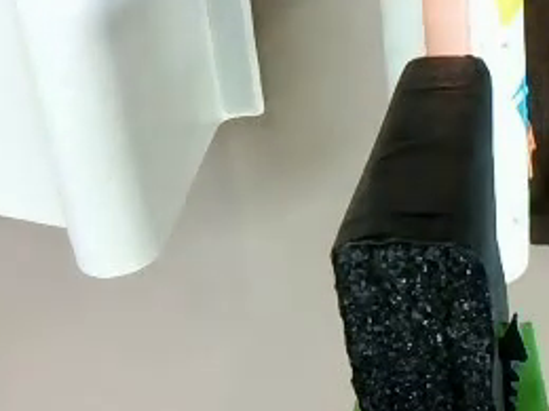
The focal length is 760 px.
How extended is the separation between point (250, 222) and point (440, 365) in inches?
9.70

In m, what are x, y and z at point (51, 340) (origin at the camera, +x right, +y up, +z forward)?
(-0.097, -0.058, 0.319)

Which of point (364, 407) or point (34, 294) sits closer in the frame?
point (364, 407)

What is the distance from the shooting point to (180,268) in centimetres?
33.4

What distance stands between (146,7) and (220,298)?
165 mm

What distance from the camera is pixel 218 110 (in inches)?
11.48

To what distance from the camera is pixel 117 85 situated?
0.196 metres

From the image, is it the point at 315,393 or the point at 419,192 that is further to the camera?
the point at 315,393

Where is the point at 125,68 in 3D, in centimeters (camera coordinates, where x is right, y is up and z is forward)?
(-4.1, 3.6, 20.1)

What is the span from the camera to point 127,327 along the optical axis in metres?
0.333

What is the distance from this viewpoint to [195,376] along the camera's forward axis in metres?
0.360

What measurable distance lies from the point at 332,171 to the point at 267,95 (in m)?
0.052

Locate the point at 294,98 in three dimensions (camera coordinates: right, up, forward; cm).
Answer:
(0.8, 4.6, 32.6)

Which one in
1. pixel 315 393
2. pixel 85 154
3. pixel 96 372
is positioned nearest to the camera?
pixel 85 154

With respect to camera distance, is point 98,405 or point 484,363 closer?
point 484,363

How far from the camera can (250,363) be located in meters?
0.371

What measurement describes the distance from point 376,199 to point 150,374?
268mm

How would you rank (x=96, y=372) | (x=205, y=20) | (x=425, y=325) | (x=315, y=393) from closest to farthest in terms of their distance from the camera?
(x=425, y=325)
(x=205, y=20)
(x=96, y=372)
(x=315, y=393)

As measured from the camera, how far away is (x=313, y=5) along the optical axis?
31.2cm

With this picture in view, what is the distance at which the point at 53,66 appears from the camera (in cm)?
18.8

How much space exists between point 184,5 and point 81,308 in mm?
140

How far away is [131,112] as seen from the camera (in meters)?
0.207

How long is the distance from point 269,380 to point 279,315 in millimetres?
39
